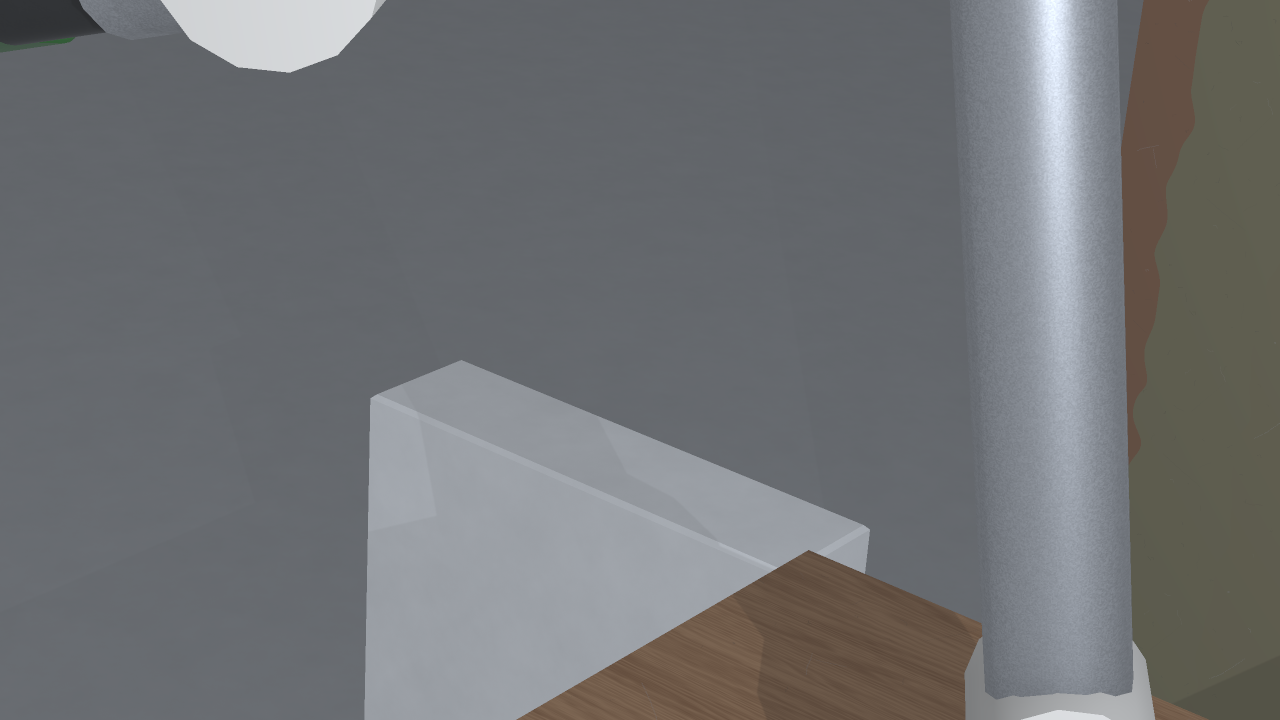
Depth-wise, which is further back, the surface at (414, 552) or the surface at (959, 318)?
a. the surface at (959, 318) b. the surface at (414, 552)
a

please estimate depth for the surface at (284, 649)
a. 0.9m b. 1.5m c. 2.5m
c

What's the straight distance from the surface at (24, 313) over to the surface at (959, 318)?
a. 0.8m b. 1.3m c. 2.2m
b

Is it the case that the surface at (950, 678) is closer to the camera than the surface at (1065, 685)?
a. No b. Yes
a

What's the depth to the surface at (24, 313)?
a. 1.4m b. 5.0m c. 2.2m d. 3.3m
d

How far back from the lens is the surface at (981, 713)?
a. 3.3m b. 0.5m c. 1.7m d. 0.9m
d

